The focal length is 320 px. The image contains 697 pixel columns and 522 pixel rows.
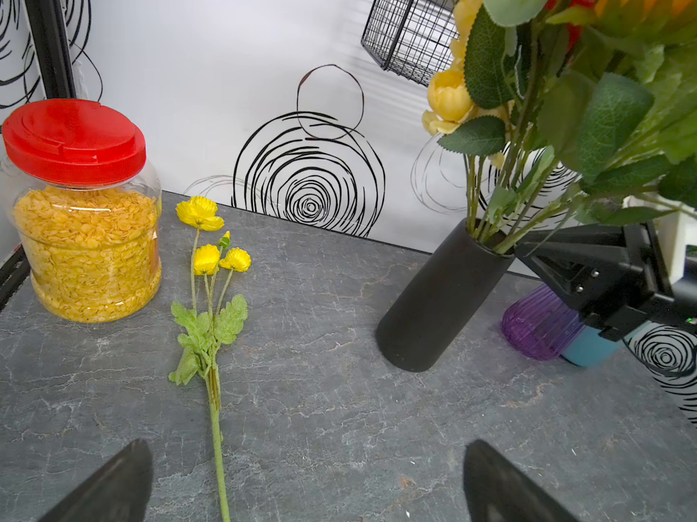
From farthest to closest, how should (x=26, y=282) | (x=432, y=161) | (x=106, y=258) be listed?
(x=432, y=161)
(x=26, y=282)
(x=106, y=258)

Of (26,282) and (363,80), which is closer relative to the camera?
(26,282)

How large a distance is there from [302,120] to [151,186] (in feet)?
1.054

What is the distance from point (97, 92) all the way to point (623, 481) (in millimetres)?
977

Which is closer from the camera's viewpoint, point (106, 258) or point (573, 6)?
point (573, 6)

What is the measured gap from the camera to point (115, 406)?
30.0cm

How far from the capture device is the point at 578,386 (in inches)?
24.45

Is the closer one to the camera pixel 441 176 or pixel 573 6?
pixel 573 6

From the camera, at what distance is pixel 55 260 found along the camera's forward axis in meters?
0.281

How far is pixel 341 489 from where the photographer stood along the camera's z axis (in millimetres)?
339

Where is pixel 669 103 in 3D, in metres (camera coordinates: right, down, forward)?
(0.177, -0.082, 0.205)

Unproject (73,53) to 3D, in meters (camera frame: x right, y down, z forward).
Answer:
(-0.428, -0.301, 0.454)

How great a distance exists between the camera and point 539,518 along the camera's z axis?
69 mm

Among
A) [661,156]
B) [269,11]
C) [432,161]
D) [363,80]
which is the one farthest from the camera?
[432,161]

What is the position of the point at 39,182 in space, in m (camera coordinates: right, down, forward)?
(-0.266, -0.064, 0.246)

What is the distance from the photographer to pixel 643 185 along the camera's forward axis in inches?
8.97

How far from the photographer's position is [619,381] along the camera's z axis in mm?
680

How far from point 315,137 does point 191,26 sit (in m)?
0.248

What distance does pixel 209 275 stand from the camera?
457mm

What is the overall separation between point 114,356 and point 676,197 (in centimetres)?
49.7

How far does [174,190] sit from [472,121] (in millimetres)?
544

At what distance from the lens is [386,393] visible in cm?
44.5

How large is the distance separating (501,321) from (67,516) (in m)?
0.712
